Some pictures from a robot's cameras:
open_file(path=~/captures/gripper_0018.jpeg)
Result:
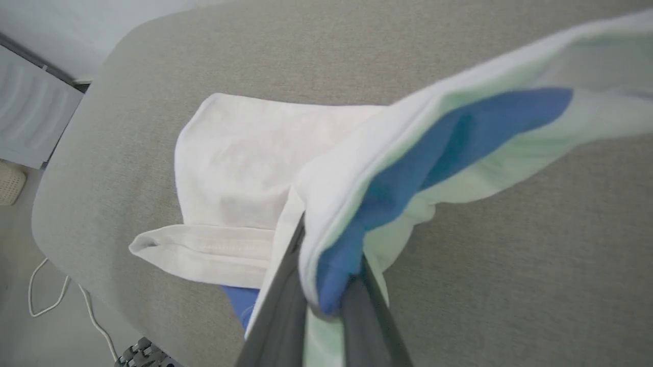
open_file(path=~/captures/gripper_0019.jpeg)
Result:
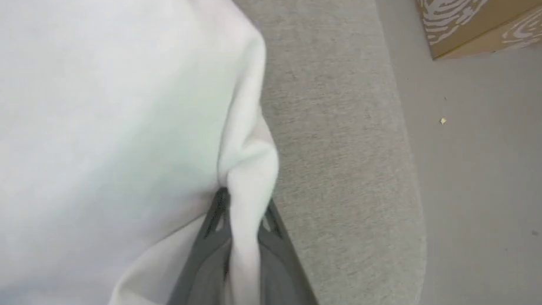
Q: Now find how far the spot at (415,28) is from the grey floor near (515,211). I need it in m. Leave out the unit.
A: 0.469
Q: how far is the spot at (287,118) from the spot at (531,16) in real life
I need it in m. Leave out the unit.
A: 0.577
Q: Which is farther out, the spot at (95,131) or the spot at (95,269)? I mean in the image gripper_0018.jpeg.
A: spot at (95,131)
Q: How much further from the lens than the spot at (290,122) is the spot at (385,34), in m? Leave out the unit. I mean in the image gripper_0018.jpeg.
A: 0.035
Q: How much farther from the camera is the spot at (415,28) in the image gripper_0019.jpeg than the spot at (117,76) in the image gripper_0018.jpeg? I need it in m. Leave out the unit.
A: 0.235
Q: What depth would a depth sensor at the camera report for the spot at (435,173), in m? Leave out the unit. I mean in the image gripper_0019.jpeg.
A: 0.633
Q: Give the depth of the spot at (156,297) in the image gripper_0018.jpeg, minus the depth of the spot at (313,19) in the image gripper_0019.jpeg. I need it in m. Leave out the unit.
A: 0.075
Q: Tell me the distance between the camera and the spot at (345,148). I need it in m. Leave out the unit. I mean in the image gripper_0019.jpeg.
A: 0.169
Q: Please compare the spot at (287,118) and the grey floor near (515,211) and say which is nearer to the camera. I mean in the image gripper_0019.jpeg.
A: spot at (287,118)
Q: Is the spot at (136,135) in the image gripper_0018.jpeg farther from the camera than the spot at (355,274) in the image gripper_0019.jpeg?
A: Yes
